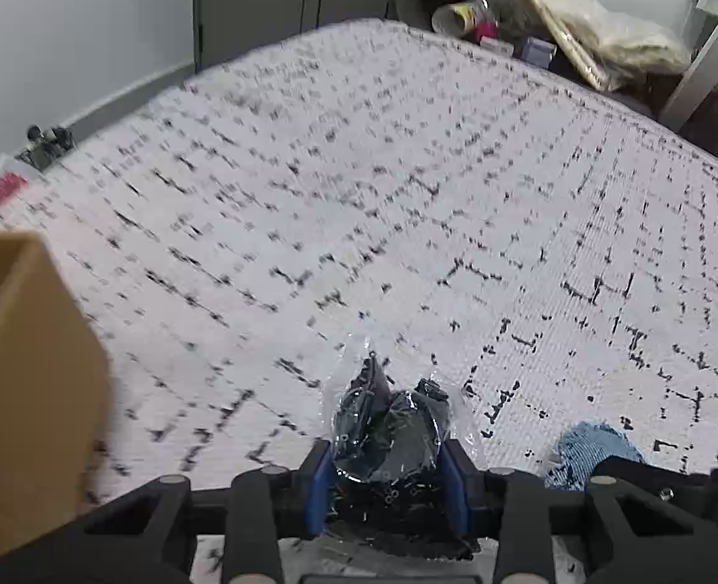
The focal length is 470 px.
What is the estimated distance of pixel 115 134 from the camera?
324mm

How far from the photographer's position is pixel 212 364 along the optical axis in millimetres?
207

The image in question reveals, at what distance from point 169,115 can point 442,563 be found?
367 millimetres

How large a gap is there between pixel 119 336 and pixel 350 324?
11.7 cm

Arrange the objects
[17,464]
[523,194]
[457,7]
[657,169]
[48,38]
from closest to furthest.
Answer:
[17,464], [523,194], [657,169], [457,7], [48,38]

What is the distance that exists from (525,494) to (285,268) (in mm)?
184

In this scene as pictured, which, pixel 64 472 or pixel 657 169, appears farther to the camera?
pixel 657 169

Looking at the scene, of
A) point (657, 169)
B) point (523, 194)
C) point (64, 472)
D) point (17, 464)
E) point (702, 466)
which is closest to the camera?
point (17, 464)

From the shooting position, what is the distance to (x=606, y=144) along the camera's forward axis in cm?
39.8

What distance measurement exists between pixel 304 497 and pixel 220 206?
0.725 feet

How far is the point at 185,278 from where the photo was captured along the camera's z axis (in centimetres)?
24.0

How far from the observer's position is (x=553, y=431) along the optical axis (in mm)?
187

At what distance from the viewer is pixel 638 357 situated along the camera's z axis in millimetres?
216

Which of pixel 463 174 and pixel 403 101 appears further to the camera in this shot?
pixel 403 101

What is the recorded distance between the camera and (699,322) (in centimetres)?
23.5

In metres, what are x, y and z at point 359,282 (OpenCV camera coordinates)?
(0.000, -0.005, 0.239)

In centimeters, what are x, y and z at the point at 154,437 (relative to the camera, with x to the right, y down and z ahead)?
(-9.0, 6.1, 18.1)

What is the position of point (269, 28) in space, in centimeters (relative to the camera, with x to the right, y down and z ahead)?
(-27.5, -79.2, 121.7)

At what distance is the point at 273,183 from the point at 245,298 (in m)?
0.097

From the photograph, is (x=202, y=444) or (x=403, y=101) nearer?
(x=202, y=444)

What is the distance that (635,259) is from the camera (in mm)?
275

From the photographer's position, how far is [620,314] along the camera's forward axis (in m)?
0.237

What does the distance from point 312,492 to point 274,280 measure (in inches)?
6.09
